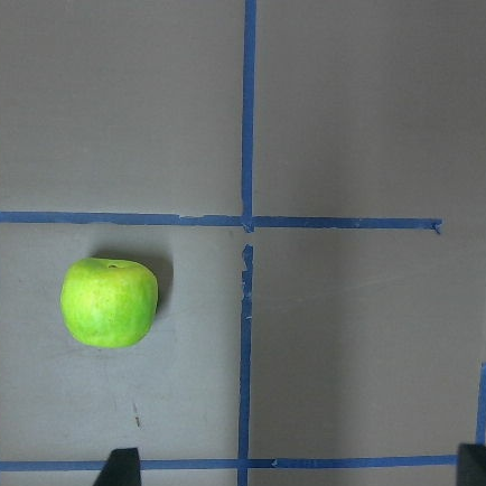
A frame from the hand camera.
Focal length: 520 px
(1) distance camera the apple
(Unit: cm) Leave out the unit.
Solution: 41.1
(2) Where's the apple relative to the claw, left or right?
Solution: left
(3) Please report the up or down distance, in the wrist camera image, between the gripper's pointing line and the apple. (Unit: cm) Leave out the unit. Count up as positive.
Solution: 0.9
